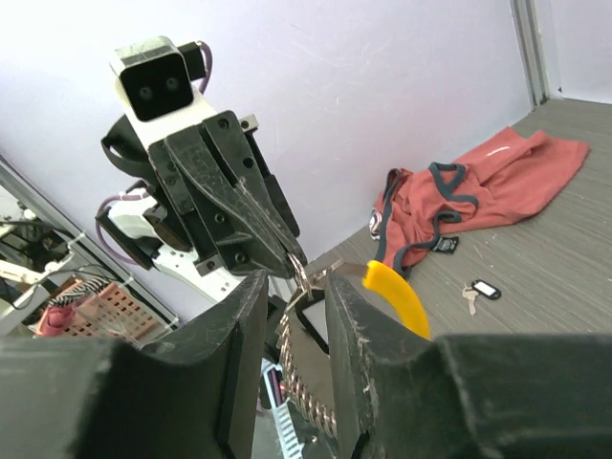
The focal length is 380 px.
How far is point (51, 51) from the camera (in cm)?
59.6
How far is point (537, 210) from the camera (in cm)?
61.2
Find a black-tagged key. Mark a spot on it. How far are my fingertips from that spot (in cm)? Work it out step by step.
Where the fingertips would meet: at (295, 279), depth ≈ 14.9 cm
Black-tagged key: at (483, 287), depth ≈ 57.0 cm
Forward = object depth − fingertip depth = 57.0 − 14.9 = 42.1 cm
Right of the fingertips ≈ 28.1 cm
Down from the fingertips ≈ 6.4 cm
Total distance = √(forward² + right² + down²) = √(42.1² + 28.1² + 6.4²) = 51.0 cm
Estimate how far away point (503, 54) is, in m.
0.818
